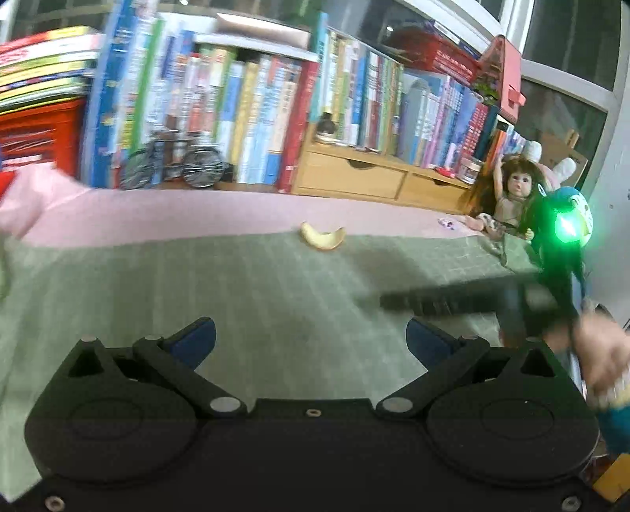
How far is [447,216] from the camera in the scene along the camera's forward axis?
653 millimetres

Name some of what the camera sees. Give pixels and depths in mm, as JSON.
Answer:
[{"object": "doll", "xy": [508, 196], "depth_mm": 611}]

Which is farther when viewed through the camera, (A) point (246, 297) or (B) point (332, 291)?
(B) point (332, 291)

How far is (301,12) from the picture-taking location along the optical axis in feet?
1.84

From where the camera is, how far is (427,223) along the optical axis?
1.871 feet

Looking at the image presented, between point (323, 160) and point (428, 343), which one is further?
point (323, 160)

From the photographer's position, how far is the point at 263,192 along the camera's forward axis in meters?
0.50

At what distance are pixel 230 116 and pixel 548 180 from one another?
2.471 ft

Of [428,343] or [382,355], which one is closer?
[428,343]

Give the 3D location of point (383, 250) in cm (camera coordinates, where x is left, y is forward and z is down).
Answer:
(-10.2, 41.3, 0.2)

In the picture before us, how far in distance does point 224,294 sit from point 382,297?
0.548 feet

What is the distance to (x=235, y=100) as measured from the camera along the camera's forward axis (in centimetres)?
43.5

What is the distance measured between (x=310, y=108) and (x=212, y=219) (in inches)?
10.64

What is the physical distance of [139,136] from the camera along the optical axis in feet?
1.19

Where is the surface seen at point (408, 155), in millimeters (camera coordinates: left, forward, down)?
(-213, 607, -205)

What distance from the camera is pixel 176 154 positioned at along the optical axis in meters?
0.41

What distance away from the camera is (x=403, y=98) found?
0.56m

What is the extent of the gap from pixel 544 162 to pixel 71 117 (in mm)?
1061
